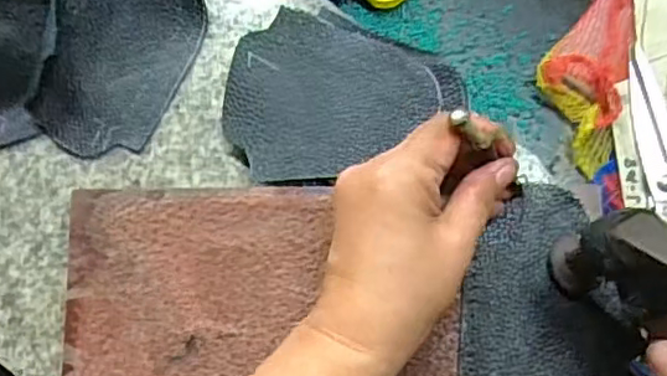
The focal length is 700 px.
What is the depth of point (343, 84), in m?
0.39
